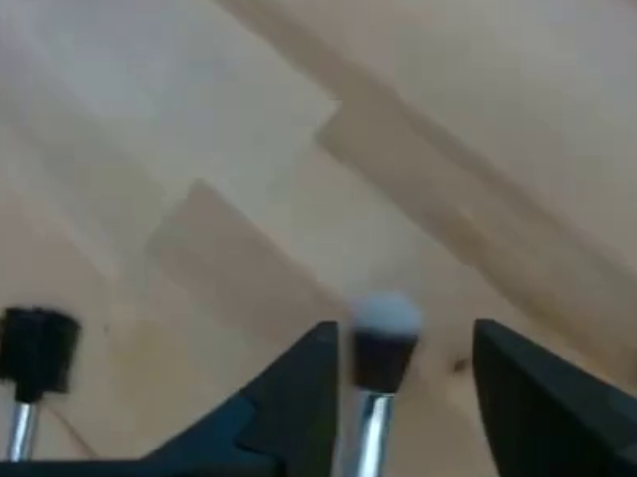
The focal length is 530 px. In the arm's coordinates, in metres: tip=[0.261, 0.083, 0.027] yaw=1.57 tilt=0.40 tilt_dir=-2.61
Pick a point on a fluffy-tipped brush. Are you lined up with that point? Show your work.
Fluffy-tipped brush: pixel (372, 395)
Going straight down, the gripper lands at: (433, 321)
Gap right in the image ≈ -0.016 m
Gap up in the image ≈ -0.020 m
Image right, in the arm's axes = (cos(yaw), sin(yaw)) = (cos(1.57), sin(1.57)) = (0.001, 1.000)
Image up, in the arm's axes = (-sin(yaw), cos(yaw)) = (-1.000, 0.001)
Move = gap right × image right + gap up × image up = -0.016 × (0.001, 1.000) + (-0.020) × (-1.000, 0.001) = (0.020, -0.016) m
New position = tip + move = (0.261, 0.083) + (0.020, -0.016) = (0.281, 0.067) m
Length of the move = √(0.020² + (-0.016)²) = 0.026 m
Lined up (within 0.02 m)? 0.026 ≥ 0.02, so no
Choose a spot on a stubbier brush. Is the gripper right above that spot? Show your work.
Stubbier brush: pixel (26, 372)
Going straight down, the gripper lands at: (433, 321)
Gap right in the image ≈ -0.127 m
Gap up in the image ≈ -0.019 m
Image right, in the arm's axes = (cos(yaw), sin(yaw)) = (cos(1.57), sin(1.57)) = (0.001, 1.000)
Image up, in the arm's axes = (-sin(yaw), cos(yaw)) = (-1.000, 0.001)
Move = gap right × image right + gap up × image up = -0.127 × (0.001, 1.000) + (-0.019) × (-1.000, 0.001) = (0.019, -0.127) m
New position = tip + move = (0.261, 0.083) + (0.019, -0.127) = (0.280, -0.044) m
Length of the move = √(0.019² + (-0.127)²) = 0.128 m
Lined up (within 0.02 m)? 0.128 ≥ 0.02, so no
